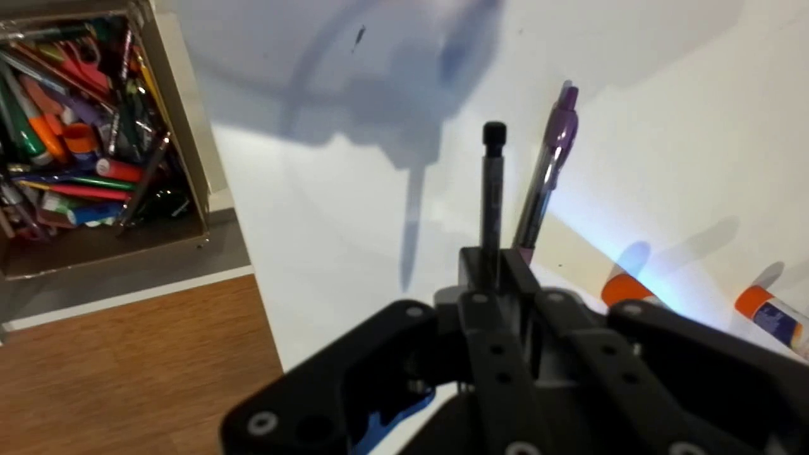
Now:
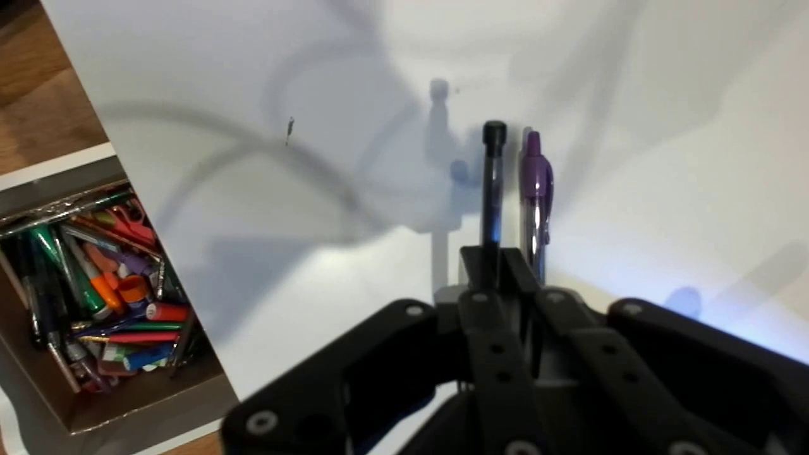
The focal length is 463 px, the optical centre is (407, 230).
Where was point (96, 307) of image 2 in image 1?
[34, 151]
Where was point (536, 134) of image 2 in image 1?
[575, 89]
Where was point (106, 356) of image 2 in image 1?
[47, 205]
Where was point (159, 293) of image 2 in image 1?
[111, 149]
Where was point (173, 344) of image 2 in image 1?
[123, 204]
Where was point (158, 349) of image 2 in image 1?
[106, 206]
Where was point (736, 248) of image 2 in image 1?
[689, 216]
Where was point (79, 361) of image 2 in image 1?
[15, 205]
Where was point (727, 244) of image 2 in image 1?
[684, 212]
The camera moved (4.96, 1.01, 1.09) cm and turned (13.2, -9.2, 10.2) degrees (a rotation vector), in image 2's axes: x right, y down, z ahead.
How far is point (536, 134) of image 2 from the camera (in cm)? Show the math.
In image 1: (575, 89)
Lens distortion: small
With the camera's turn undone = (575, 89) rotated by (-13.2, 9.2, -10.2) degrees = (634, 160)
Disparity in x = 634 - 536 = 98 px
Pixels from centre = 634 - 407 = 227 px
Depth = (focal length * move right - pixels from centre * move ahead) / disparity = (463 * 4.96 - 227 * 1.09) / 98 = (2296.48 - 247.43) / 98 = 2049.05 / 98 = 20.9 cm
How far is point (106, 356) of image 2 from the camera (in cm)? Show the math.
In image 1: (47, 205)
Lens distortion: small
With the camera's turn undone = (47, 205) rotated by (-13.2, 9.2, -10.2) degrees = (156, 363)
Disparity in x = 156 - 106 = 50 px
Pixels from centre = 156 - 407 = -251 px
Depth = (focal length * move right - pixels from centre * move ahead) / disparity = (463 * 4.96 - (-251) * 1.09) / 50 = (2296.48 - (-273.59)) / 50 = 2570.07 / 50 = 51.4 cm
